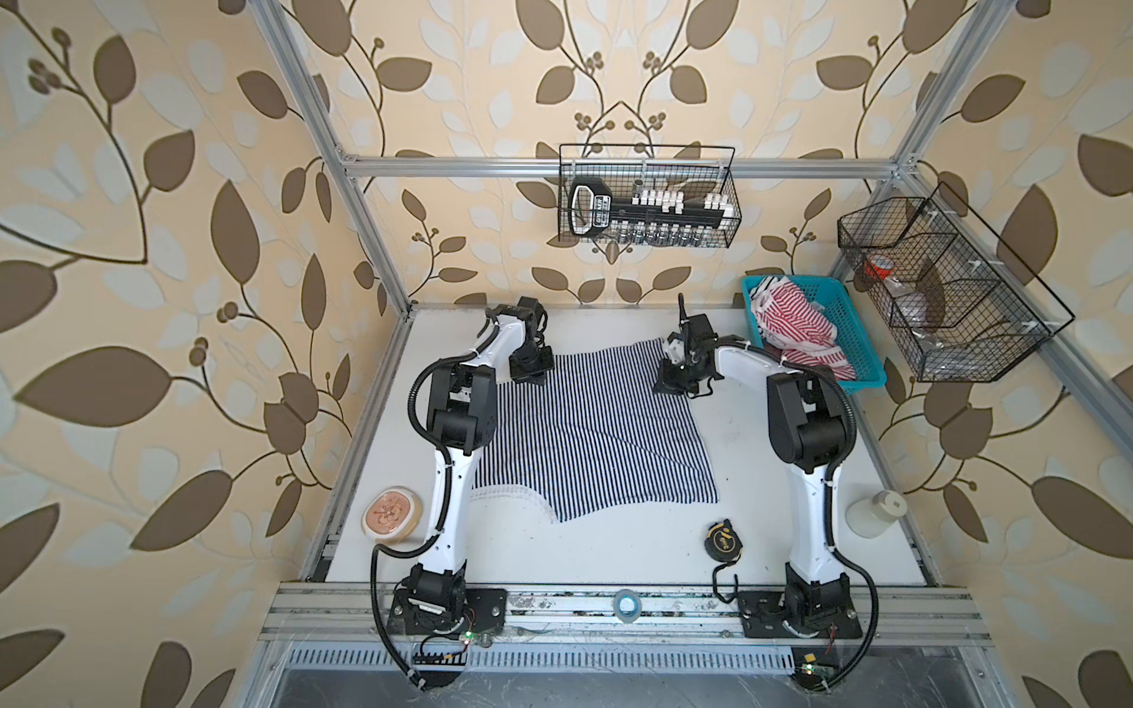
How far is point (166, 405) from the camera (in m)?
0.57
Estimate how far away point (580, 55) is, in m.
0.79
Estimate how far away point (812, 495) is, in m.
0.62
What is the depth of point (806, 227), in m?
1.07
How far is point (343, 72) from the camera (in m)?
0.81
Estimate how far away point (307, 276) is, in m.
0.85
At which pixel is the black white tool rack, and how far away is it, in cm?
(645, 218), 85.8 cm
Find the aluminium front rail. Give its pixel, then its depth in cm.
(561, 614), 76.7 cm
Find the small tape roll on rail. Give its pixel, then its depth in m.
(628, 606), 0.765 m
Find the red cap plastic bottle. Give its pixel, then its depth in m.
(876, 264), 0.895 m
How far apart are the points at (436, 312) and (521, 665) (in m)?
0.87
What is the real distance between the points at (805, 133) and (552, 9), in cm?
54.9
